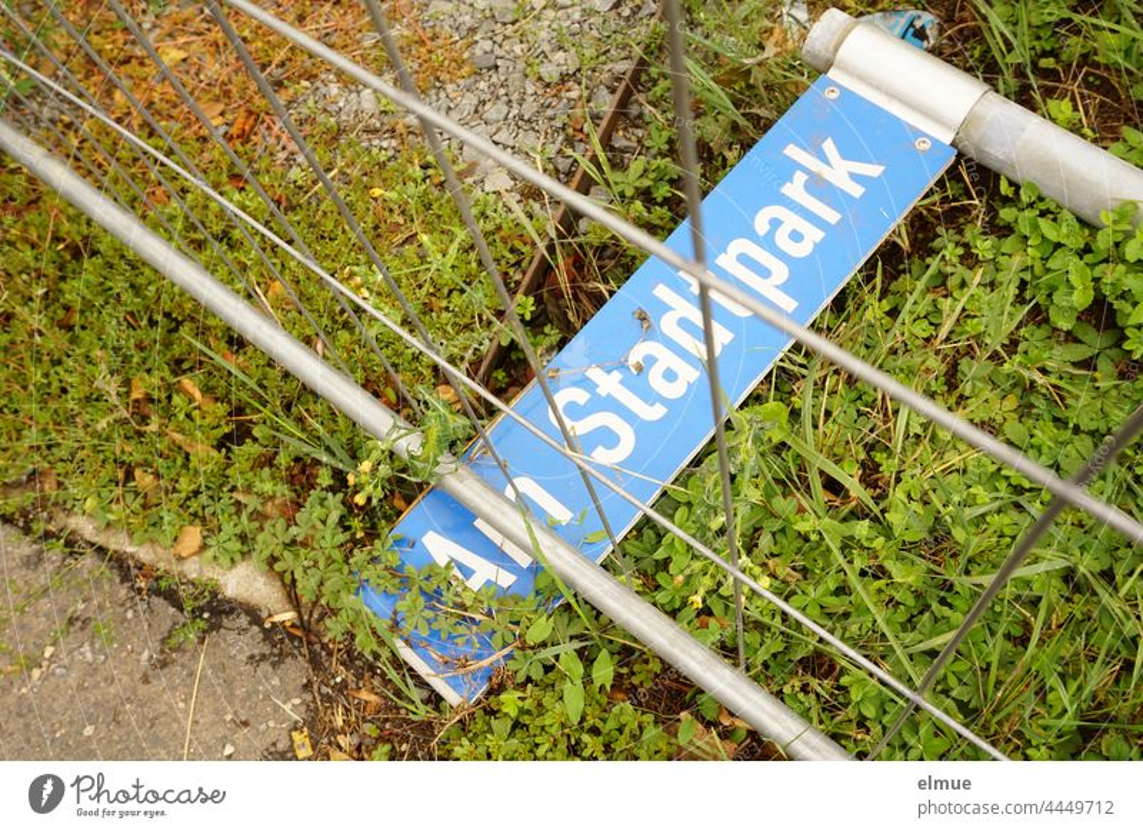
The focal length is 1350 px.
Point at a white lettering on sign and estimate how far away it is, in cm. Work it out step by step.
Pixel: (677, 343)
Edge pixels: (467, 583), (849, 163)
Size in the image = √((849 - 467)² + (583 - 163)²) = 568 px
True size ≈ 58.0 cm
Depth = focal length · true size / size in the image = 1350 · 58.0 / 568 = 137.9 cm
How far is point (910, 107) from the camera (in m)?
1.436
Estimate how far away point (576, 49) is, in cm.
160.8
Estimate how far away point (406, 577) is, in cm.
133.1
